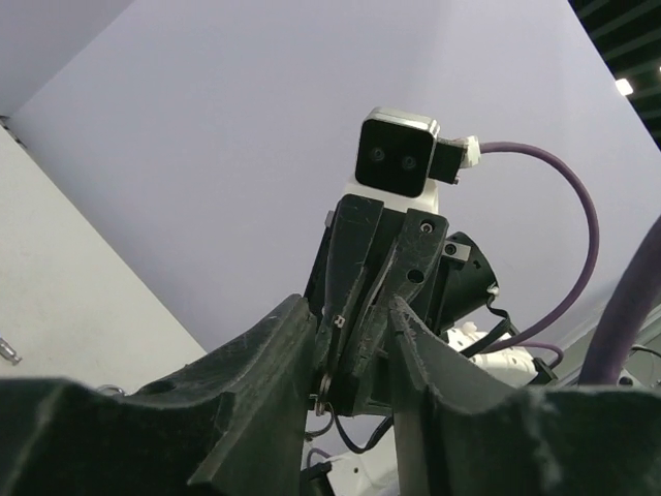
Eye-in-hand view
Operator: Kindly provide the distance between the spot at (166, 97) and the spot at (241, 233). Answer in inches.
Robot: 10.8in.
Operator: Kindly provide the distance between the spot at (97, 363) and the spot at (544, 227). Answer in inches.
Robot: 31.7in.
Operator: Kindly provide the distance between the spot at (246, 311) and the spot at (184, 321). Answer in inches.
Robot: 4.8in.
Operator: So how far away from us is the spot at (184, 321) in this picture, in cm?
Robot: 88.0cm.
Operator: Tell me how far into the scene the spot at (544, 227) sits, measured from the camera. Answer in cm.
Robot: 86.7cm.
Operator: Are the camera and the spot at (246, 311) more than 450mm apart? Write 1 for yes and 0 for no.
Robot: 1
